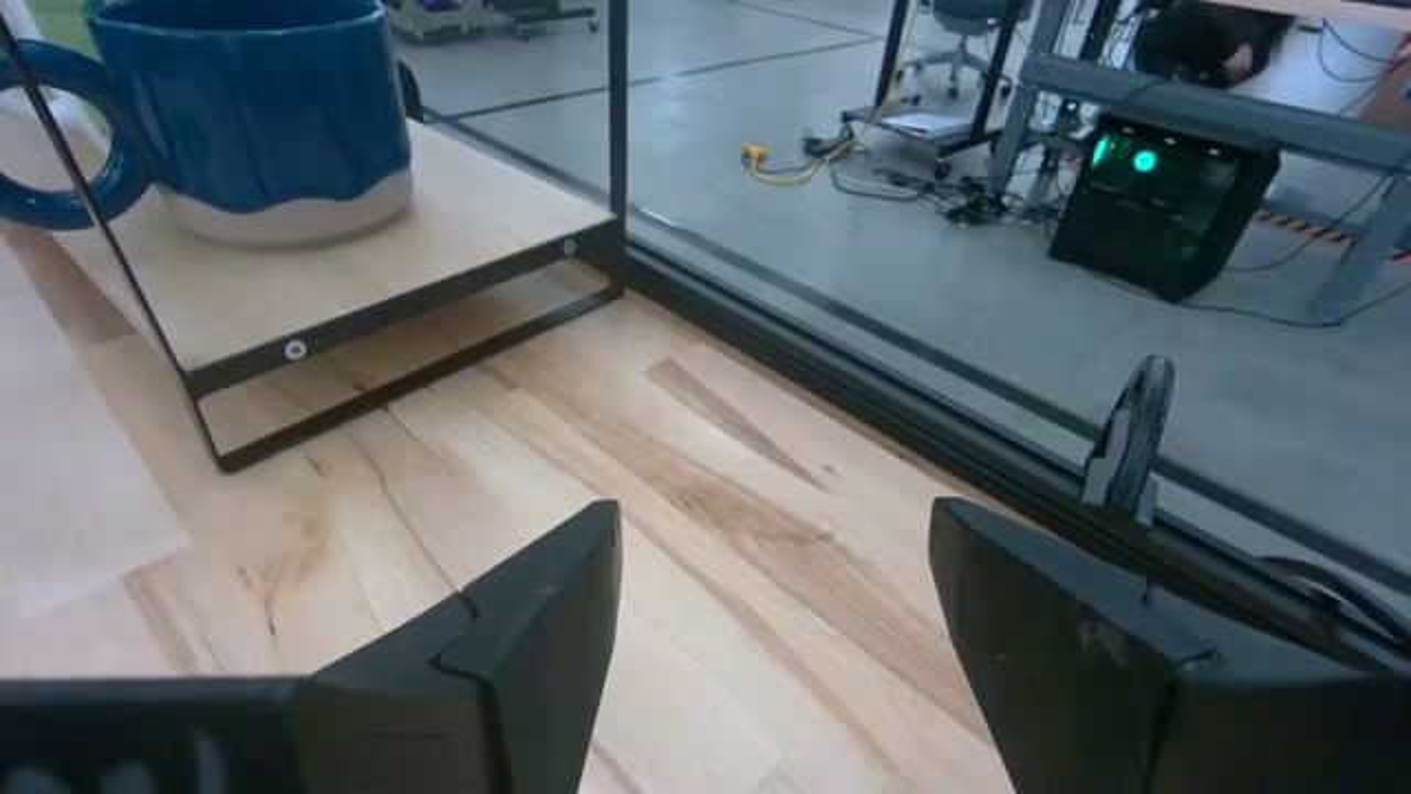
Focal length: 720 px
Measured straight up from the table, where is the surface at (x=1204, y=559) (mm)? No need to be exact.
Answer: 17
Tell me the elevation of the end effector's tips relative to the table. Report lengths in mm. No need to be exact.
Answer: 115
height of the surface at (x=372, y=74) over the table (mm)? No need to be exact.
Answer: 110
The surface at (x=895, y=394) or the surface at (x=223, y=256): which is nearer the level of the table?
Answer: surface at (x=895, y=394)
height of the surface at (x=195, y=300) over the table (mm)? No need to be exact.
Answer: 43
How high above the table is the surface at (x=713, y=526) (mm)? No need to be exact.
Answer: 0
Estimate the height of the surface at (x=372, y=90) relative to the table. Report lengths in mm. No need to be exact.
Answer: 104
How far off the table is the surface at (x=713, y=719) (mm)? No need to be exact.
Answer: 0
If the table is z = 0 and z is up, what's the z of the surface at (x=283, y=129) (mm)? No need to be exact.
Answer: 95
